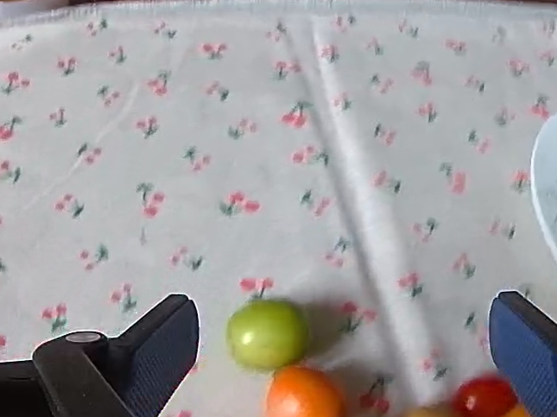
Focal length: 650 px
- If a pan meant to centre the small red fruit located at <485, 398> went the wrong way, which edge of the view would the small red fruit located at <485, 398> drift toward, right or left?
= right
- Which would be the incorrect pick if the instruction was 'take the one on the left in this view', the green tomato located at <266, 335> or the small red fruit located at <485, 398>?
= the small red fruit
